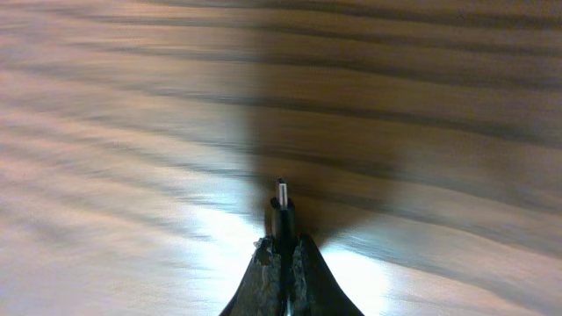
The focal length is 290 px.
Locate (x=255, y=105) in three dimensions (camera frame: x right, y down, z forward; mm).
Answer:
(-7, -15, 85)

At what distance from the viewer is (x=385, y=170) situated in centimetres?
8.5

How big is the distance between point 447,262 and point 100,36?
0.13 metres

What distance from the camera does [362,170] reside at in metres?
0.09

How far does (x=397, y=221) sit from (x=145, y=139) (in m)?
0.09

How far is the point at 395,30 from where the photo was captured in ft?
0.24

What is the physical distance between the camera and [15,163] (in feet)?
0.35

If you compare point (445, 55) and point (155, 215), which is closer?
point (445, 55)

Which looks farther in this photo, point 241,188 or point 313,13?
point 241,188

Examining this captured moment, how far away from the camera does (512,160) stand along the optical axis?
3.09 inches

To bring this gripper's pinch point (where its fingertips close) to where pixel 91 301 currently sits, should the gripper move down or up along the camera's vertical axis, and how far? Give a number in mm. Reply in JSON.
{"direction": "down", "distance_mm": 30}

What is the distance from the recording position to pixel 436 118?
0.08 metres

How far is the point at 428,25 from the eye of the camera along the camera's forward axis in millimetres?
72

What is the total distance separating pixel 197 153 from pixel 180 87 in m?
0.02

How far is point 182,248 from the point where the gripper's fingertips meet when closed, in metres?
0.04

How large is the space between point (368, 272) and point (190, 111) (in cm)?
8.0

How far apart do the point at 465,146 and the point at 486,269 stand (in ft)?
0.14

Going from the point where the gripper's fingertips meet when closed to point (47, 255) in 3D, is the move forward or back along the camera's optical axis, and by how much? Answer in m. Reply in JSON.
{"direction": "forward", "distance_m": 0.026}

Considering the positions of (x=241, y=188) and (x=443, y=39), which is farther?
(x=241, y=188)

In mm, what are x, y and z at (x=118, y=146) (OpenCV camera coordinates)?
(-55, -4, 98)

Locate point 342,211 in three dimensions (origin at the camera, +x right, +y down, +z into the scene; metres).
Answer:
(0.021, 0.018, 0.092)

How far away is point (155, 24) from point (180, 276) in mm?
91

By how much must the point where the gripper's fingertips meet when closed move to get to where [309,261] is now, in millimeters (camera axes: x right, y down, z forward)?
(8, -7, -20)

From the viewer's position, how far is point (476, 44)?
0.07 m

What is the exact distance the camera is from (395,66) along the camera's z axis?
7.6cm
